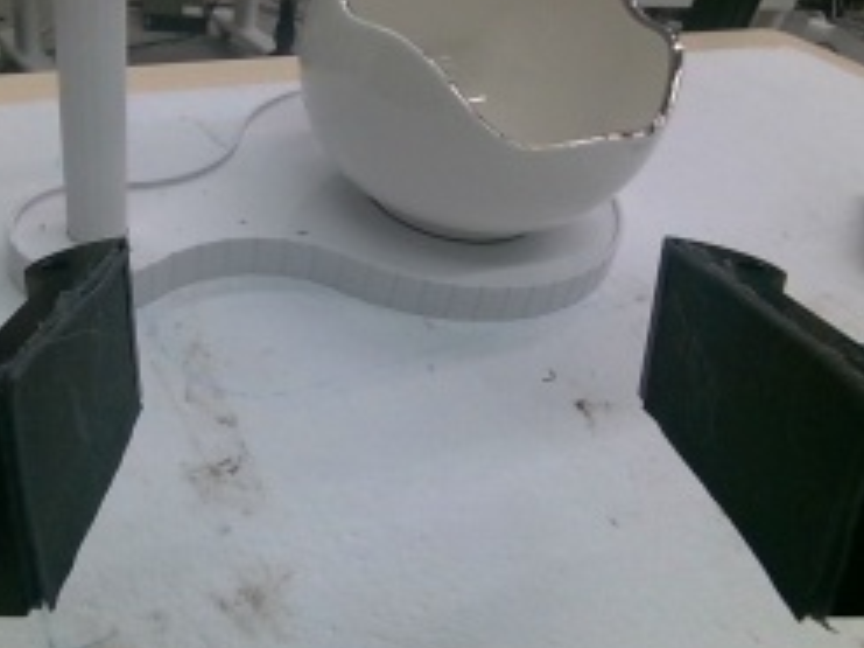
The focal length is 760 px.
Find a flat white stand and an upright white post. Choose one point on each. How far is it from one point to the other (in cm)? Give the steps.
Flat white stand: at (421, 271), depth ≈ 26.9 cm
Upright white post: at (92, 54), depth ≈ 21.7 cm
Offset in the image plane ≈ 11.8 cm
Depth offset = 26.9 - 21.7 = 5.2 cm
Distance = sqrt(offset in the image plane^2 + depth offset^2) = sqrt(11.8^2 + 5.2^2) = 12.9 cm
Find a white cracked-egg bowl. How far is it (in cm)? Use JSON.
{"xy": [494, 54], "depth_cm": 33.1}
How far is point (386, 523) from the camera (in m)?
0.200
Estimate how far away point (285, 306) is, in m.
0.264
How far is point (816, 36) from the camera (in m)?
3.015
